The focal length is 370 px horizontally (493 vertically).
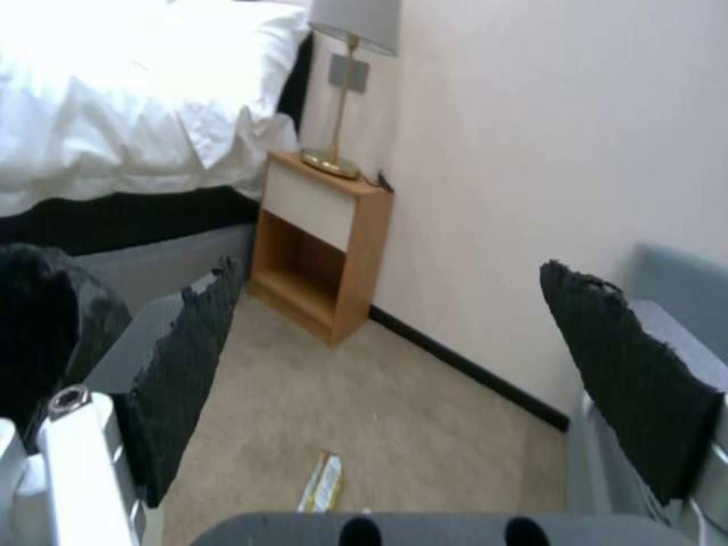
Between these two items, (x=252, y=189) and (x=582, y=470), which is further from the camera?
(x=252, y=189)

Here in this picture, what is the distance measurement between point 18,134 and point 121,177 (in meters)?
0.217

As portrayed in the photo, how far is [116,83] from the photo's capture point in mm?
869

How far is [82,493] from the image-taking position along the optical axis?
0.056m

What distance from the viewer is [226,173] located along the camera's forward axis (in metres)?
1.175

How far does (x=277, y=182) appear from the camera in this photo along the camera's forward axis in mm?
1329

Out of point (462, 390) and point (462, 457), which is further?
point (462, 390)

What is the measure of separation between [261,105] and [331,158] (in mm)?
306

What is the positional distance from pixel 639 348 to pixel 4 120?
97.3 centimetres

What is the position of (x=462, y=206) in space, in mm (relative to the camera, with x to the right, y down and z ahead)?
(367, -195, 1401)

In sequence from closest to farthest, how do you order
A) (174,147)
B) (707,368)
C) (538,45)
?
(707,368)
(174,147)
(538,45)

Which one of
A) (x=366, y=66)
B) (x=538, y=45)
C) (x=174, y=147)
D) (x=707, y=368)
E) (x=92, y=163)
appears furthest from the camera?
(x=366, y=66)

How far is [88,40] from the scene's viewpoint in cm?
97.1

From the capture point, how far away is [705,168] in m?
1.078

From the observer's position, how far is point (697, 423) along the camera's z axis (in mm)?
71

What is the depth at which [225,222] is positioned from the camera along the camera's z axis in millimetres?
1351

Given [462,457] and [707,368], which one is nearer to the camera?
[707,368]

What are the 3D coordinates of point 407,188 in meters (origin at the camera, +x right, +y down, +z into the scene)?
(0.169, -0.262, 1.486)

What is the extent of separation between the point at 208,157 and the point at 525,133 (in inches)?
40.94

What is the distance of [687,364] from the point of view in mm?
74

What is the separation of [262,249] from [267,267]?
3.06 inches

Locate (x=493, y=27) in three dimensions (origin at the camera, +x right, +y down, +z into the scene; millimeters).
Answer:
(445, -648, 1277)

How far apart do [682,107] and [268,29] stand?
1.407 metres
